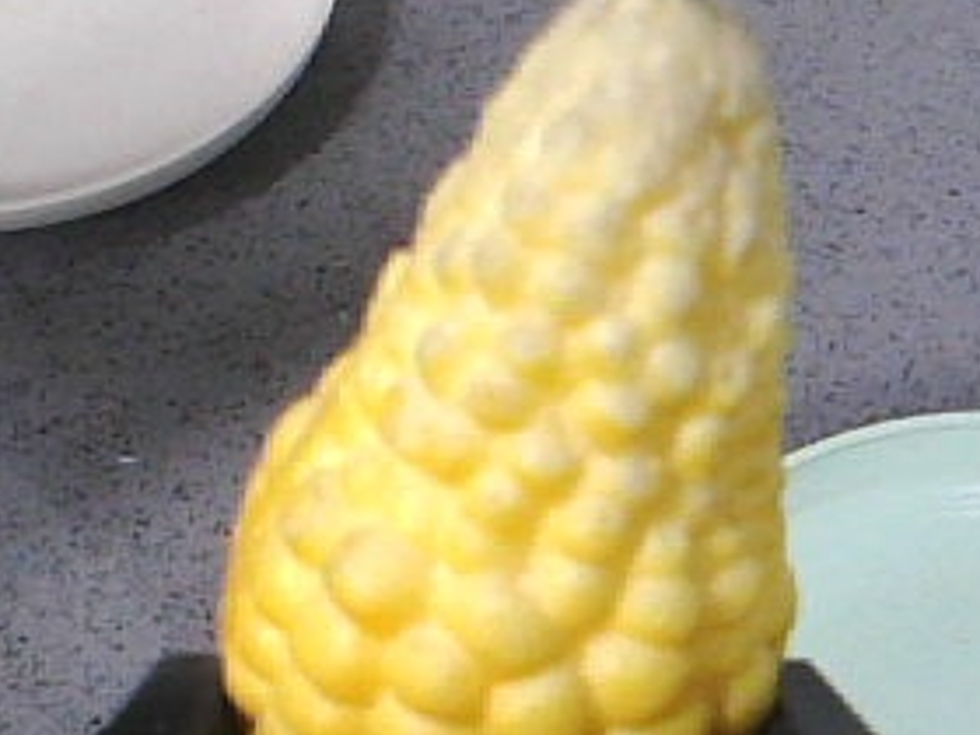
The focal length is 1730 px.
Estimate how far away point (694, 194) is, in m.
0.097
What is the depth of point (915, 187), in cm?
49.6
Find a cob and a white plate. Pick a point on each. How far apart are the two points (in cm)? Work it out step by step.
Cob: pixel (505, 607), depth ≈ 9.6 cm
White plate: pixel (8, 5), depth ≈ 55.8 cm
Offset across the image ≈ 20.2 cm
Depth offset = 55.8 - 9.6 = 46.2 cm
Distance = √(offset across the image² + depth offset²) = √(20.2² + 46.2²) = 50.4 cm
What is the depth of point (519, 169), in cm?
9.8
